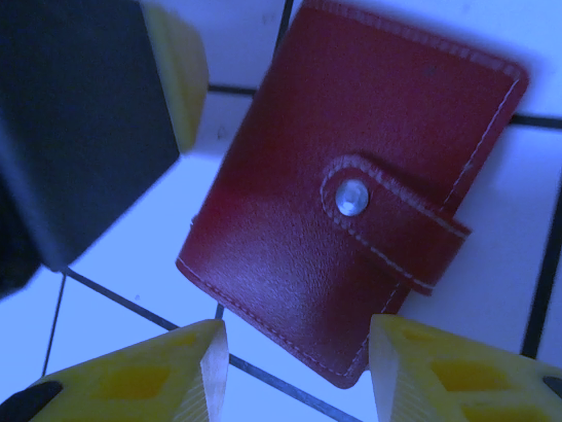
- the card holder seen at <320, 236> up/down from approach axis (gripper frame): up by 0.6cm
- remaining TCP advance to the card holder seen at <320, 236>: 3.3cm
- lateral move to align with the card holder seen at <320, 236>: right by 0.7cm
